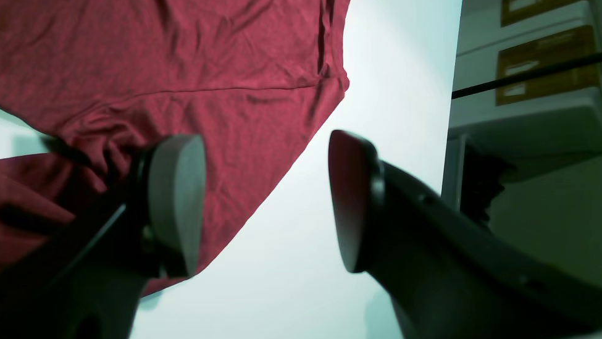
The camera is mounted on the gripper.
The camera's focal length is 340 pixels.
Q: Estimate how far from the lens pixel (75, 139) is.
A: 20.2 centimetres
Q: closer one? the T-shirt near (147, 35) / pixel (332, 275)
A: the T-shirt near (147, 35)
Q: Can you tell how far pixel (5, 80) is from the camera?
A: 18.0 centimetres
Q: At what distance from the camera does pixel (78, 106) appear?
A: 20.6 centimetres
